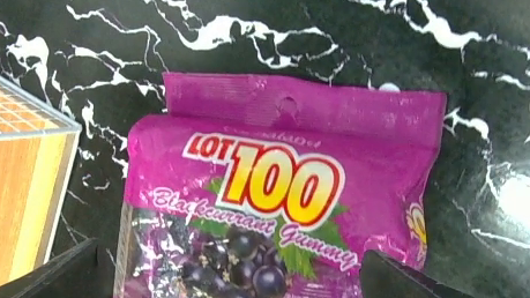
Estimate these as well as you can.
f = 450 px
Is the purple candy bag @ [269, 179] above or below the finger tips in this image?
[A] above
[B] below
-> A
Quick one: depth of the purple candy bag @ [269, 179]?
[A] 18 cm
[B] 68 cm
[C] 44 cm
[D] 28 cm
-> A
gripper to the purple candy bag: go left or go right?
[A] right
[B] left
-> A
